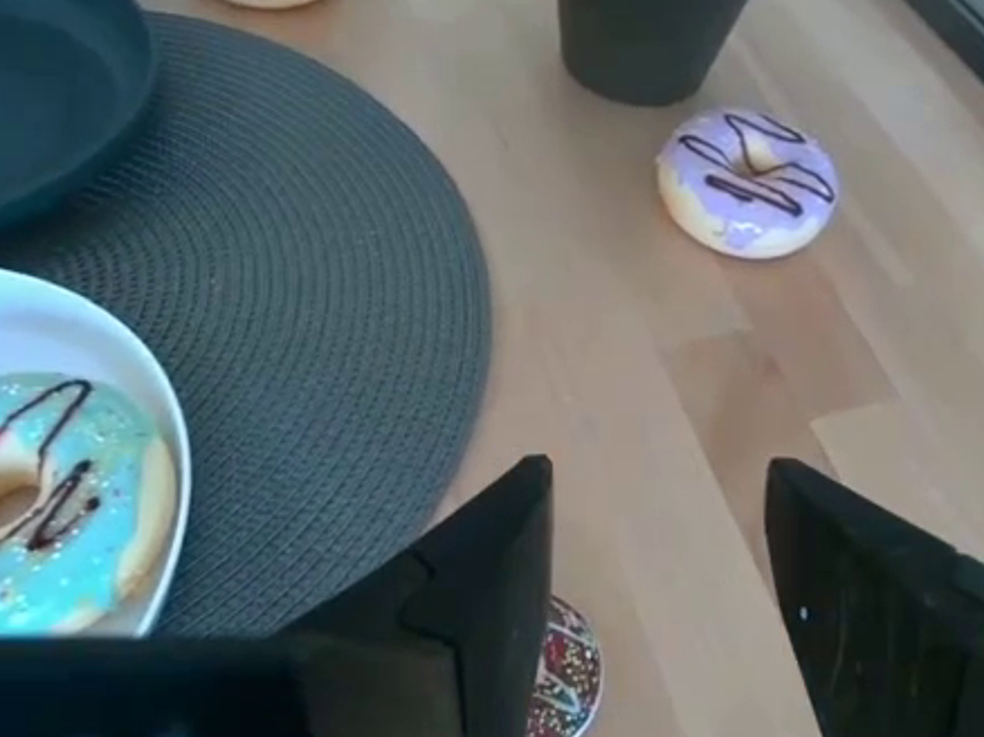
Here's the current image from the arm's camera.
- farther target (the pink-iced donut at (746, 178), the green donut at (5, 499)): The pink-iced donut.
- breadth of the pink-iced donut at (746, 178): 8.1cm.
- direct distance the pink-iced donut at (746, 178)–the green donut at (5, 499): 29.2cm.
